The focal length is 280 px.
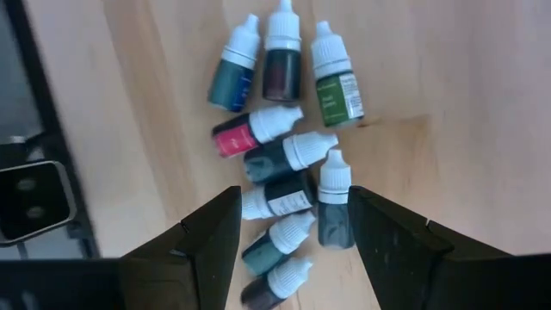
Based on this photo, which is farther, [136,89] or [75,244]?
[75,244]

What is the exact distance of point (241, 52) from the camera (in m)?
0.136

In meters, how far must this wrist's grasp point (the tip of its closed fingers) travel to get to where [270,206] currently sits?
0.037

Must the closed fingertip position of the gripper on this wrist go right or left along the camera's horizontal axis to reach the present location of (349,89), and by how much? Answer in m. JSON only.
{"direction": "right", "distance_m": 0.023}

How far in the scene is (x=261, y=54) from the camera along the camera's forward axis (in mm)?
144

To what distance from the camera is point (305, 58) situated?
0.139 meters

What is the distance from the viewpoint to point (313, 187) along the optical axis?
0.144 meters

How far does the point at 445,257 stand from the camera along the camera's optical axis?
2.37 inches

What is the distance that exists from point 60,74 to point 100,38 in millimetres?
43

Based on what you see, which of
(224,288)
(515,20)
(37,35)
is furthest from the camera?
(37,35)

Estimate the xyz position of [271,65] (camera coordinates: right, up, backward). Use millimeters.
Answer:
(-1, 41, -132)

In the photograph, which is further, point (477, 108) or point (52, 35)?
point (52, 35)

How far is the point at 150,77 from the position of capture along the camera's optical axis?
6.67 inches

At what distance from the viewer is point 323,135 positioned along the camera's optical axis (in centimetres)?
13.6

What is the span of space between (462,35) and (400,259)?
10.4 centimetres

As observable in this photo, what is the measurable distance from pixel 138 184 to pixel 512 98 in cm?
21.0

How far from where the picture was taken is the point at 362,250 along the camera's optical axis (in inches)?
4.02

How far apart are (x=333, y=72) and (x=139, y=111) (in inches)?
4.86

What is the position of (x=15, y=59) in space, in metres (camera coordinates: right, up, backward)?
(-0.186, 0.067, -0.199)

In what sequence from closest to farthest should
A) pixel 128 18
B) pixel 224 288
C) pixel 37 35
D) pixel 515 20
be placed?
1. pixel 224 288
2. pixel 515 20
3. pixel 128 18
4. pixel 37 35

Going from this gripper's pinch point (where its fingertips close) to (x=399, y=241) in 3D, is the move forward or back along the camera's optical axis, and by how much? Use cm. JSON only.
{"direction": "back", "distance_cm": 3.2}

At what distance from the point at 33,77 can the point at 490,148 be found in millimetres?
284

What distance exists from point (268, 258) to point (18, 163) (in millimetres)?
162

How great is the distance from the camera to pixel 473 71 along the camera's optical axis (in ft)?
0.400

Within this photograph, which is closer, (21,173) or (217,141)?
(217,141)

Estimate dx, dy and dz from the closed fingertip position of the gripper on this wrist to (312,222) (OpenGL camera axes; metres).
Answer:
(0.009, -0.018, -0.035)

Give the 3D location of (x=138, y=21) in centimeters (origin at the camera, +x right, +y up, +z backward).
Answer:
(-8.1, 7.9, -16.6)
